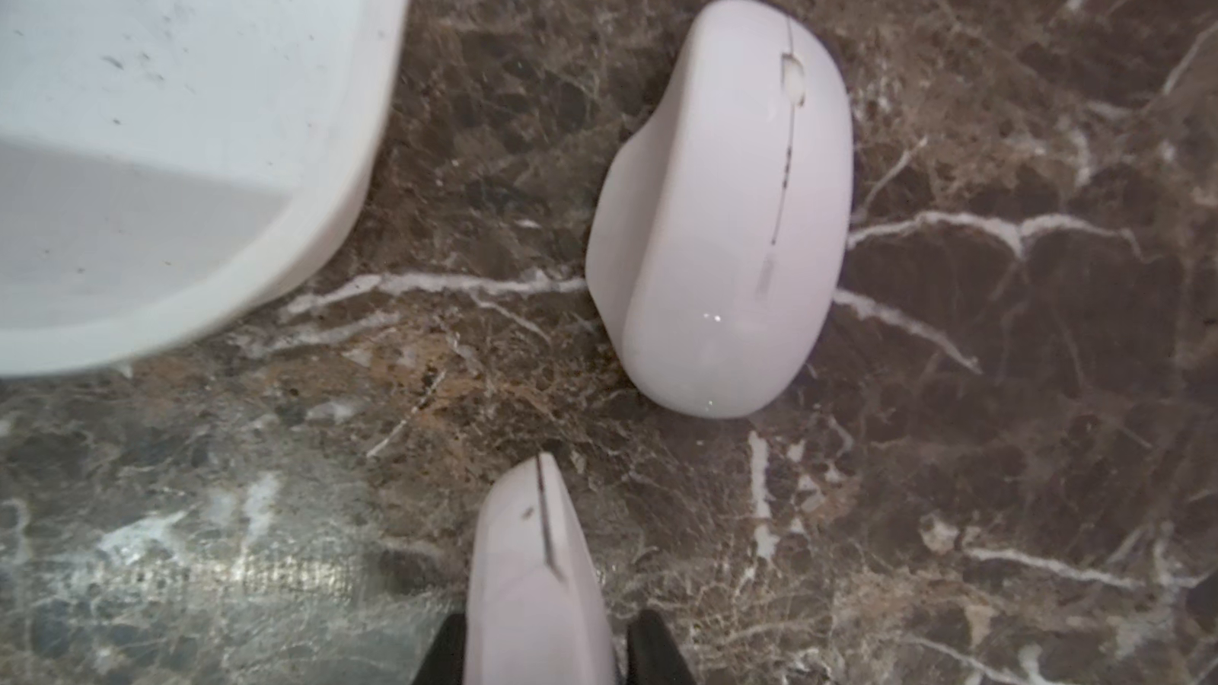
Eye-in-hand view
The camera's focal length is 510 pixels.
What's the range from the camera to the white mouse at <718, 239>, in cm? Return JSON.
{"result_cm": 12.7}
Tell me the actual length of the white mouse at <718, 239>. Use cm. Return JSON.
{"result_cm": 10.8}
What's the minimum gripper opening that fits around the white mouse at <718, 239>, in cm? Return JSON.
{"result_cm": 6.7}
